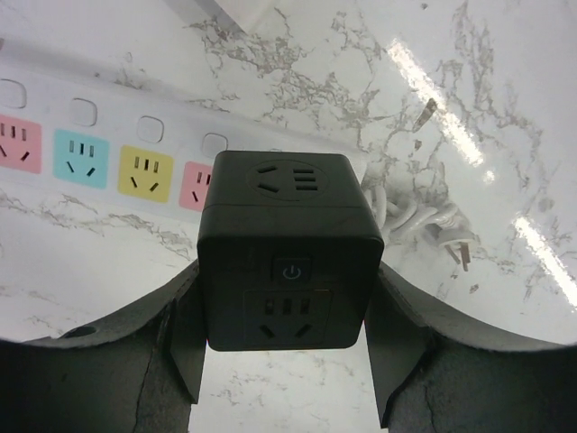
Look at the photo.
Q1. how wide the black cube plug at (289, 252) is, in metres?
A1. 0.057 metres.

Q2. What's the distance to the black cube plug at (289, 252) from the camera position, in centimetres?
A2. 10.6 centimetres.

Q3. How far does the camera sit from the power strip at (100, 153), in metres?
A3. 0.229 metres.

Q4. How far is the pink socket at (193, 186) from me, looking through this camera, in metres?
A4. 0.241 metres.

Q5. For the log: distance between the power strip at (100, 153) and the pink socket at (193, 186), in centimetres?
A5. 6.3 centimetres.

